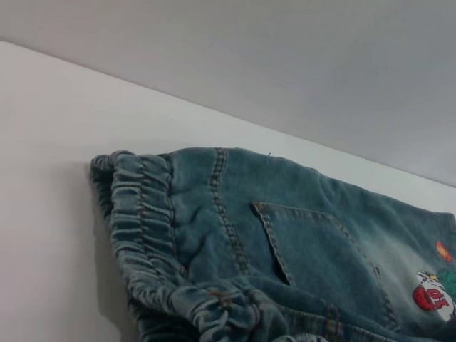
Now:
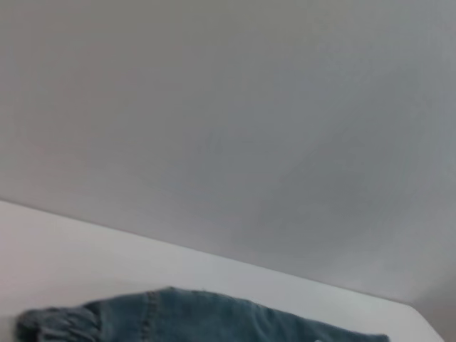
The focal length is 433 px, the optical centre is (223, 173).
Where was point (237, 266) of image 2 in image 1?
[300, 139]
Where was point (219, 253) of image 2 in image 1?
[281, 125]
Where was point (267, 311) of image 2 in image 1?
[331, 180]
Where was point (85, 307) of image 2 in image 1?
[156, 155]
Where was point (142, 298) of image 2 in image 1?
[211, 153]
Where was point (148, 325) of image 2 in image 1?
[217, 179]
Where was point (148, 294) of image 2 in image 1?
[217, 150]
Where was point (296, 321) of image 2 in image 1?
[360, 192]
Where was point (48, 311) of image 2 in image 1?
[122, 154]
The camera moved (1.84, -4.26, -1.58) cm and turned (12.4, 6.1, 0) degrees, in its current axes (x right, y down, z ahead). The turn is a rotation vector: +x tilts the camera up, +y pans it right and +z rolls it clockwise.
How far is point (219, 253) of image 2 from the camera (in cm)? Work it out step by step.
In image 1: (281, 125)
Lens distortion: small
Corrected for the turn = (281, 125) rotated by (-12.4, -6.1, 0) degrees = (234, 219)
Shift in y = 219 - 253 = -34 px
Pixels from centre = 219 - 173 = 46 px
Depth = (focal length * move down - pixels from centre * move ahead) / shift = (433 * (-4.26) - 46 * (-1.58)) / (-34) = (-1844.58 - (-72.68)) / (-34) = -1771.9 / (-34) = 52.1 cm
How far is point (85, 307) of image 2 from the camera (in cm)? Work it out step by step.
In image 1: (156, 155)
Lens distortion: small
Corrected for the turn = (156, 155) rotated by (-12.4, -6.1, 0) degrees = (106, 250)
Shift in y = 250 - 307 = -57 px
Pixels from centre = 250 - 173 = 77 px
Depth = (focal length * move down - pixels from centre * move ahead) / shift = (433 * (-4.26) - 77 * (-1.58)) / (-57) = (-1844.58 - (-121.66)) / (-57) = -1722.92 / (-57) = 30.2 cm
